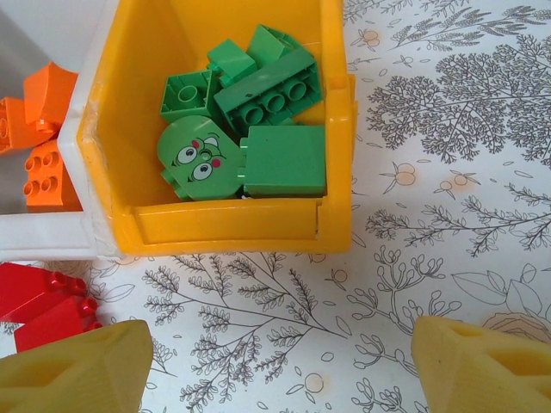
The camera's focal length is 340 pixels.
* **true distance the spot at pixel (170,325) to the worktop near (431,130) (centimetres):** 20
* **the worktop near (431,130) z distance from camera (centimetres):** 21
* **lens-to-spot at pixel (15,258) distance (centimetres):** 19
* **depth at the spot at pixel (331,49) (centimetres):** 15
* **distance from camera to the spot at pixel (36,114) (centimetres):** 20
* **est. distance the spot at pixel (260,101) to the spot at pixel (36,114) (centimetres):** 14
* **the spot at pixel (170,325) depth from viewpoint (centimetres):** 19
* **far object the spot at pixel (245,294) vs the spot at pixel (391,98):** spot at pixel (391,98)
